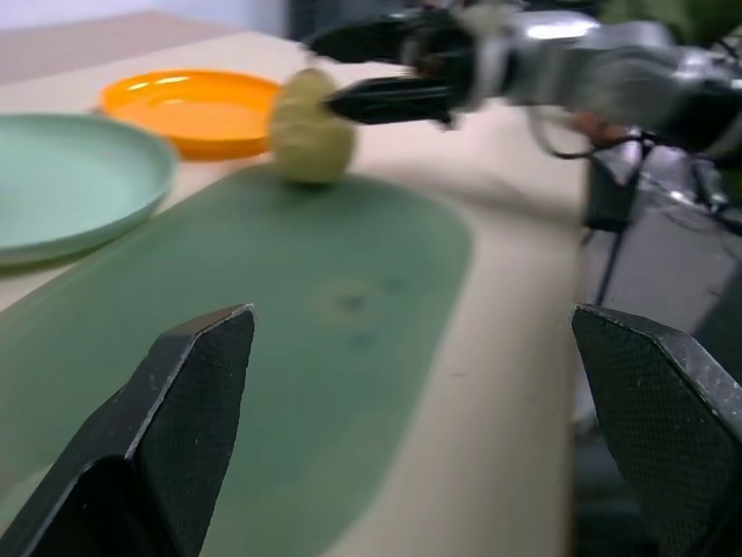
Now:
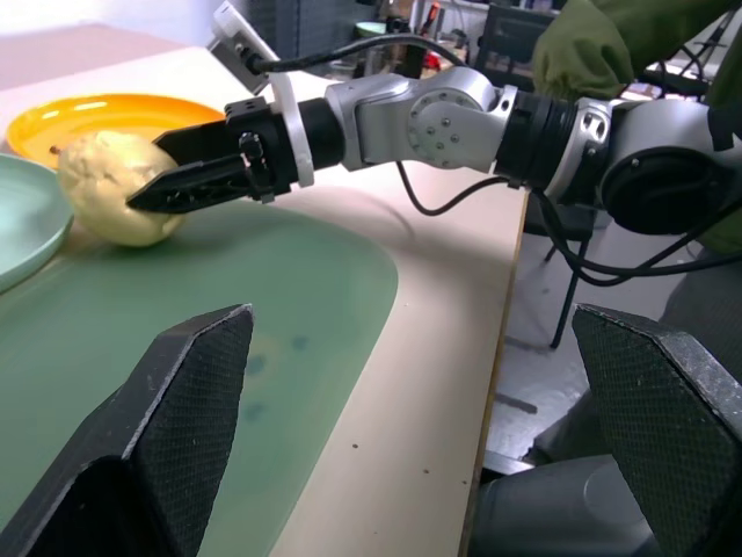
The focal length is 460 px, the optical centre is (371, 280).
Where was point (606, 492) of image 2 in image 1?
hidden
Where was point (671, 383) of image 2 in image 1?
on the gripper
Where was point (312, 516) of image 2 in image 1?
[421, 431]
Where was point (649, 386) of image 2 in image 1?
on the gripper
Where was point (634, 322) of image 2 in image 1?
on the gripper
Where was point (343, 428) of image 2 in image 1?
[441, 360]
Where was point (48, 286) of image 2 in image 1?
[158, 231]
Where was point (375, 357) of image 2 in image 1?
[462, 302]
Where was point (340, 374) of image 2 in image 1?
[432, 314]
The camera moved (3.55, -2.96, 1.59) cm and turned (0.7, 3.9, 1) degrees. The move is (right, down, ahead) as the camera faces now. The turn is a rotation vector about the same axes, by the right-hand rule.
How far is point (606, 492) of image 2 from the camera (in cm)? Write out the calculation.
Same point in image 1: hidden, so can't triangulate
Depth by eye ≈ 38.2 cm
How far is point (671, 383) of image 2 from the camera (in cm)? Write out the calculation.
Same point in image 1: it moves with the camera, so can't triangulate
Depth by eye ≈ 7.0 cm
